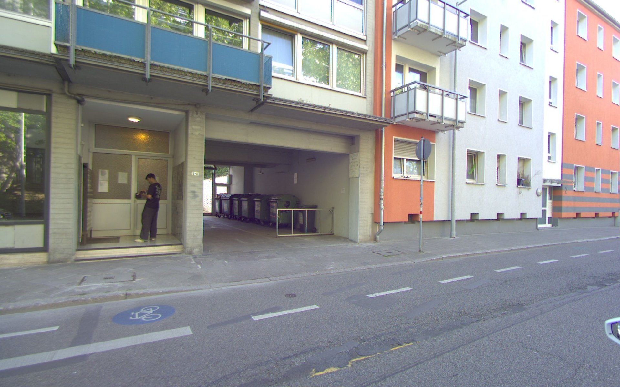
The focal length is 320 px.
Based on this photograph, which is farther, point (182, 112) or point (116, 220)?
point (116, 220)

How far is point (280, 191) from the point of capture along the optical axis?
15826mm

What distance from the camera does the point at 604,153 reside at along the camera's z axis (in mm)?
20037

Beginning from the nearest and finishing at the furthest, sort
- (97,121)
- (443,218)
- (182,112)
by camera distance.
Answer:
(182,112), (97,121), (443,218)

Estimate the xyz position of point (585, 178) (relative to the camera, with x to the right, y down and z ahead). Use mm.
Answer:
(16012, -962, 18645)

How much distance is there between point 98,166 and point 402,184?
30.6 ft

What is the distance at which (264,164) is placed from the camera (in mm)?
16775

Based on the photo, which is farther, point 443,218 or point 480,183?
point 480,183

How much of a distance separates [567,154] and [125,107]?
68.8 ft

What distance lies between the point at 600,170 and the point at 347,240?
19612mm

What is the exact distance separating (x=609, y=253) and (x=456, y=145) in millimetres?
5655

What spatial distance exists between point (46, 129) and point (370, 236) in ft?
28.7

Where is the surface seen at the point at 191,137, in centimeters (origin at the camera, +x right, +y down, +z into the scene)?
(-292, -137, 770)

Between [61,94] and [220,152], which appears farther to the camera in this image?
[220,152]

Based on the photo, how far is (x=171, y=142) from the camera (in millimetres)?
9700

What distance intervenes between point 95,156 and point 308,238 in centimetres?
645

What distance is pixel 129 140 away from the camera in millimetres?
9190

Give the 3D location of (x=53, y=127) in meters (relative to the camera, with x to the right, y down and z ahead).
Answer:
(-5.20, -1.33, 6.39)

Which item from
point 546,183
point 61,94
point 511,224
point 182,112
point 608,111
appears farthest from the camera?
point 608,111

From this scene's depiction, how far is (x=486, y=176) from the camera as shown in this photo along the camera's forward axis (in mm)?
13590

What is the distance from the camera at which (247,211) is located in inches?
640

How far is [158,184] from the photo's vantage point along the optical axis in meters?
8.51

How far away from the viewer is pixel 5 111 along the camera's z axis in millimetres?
6362
